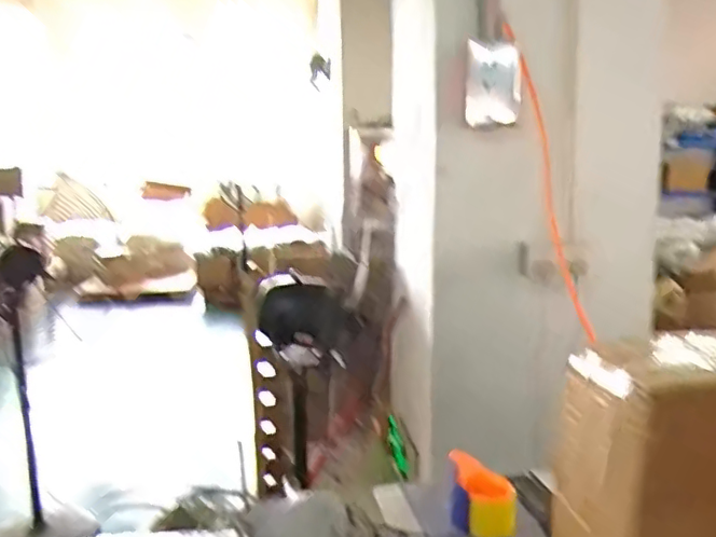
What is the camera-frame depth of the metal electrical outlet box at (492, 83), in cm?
157.6
